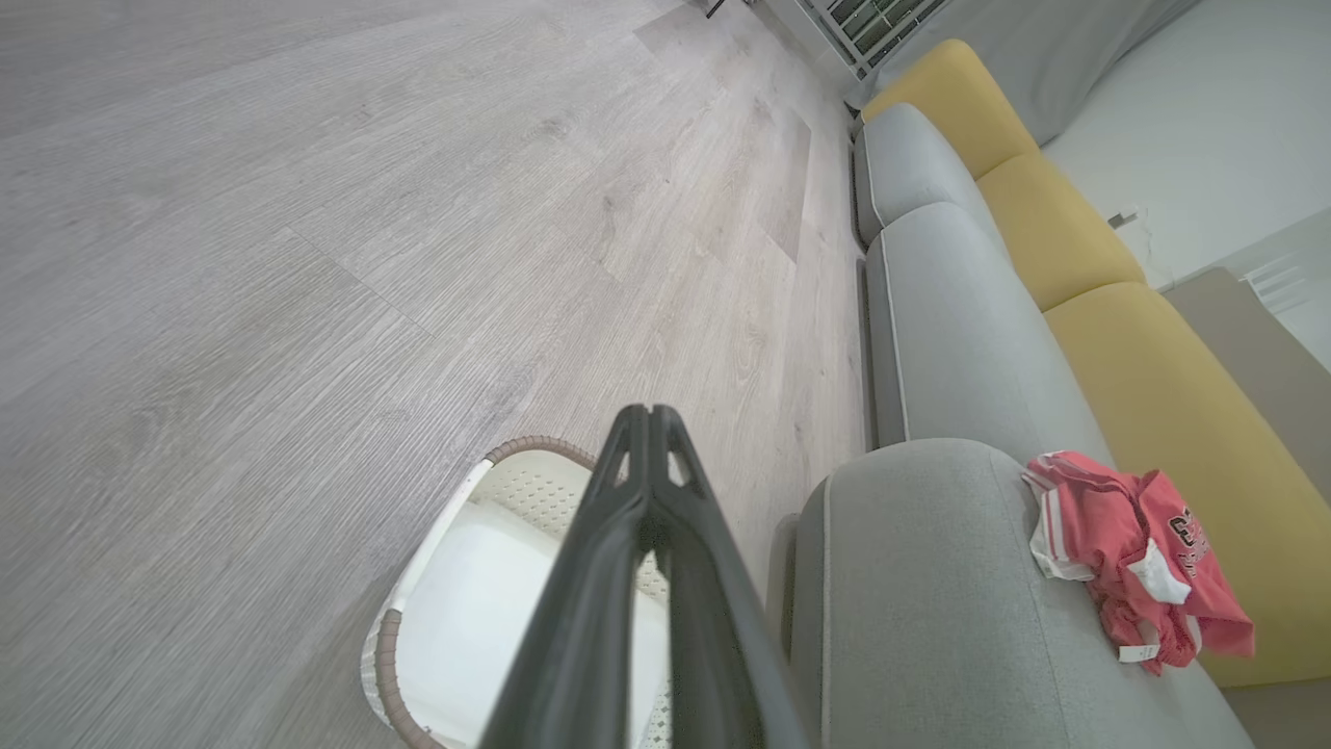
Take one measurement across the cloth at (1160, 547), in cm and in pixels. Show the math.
True span ≈ 13.3 cm
Opposite edges: (1087, 586), (1201, 526)
Span in pixels = √((1201 - 1087)² + (586 - 526)²) = 129 px
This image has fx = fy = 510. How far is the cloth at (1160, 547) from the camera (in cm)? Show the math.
Distance from the camera = focal length × true span / span in pixels = 510 × 13.3 / 129 = 52.6 cm
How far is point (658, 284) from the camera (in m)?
0.934
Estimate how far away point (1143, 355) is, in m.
1.398
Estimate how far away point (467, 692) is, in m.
0.394
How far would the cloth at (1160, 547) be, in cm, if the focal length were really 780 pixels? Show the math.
Distance from the camera = focal length × true span / span in pixels = 780 × 13.3 / 129 = 80.4 cm
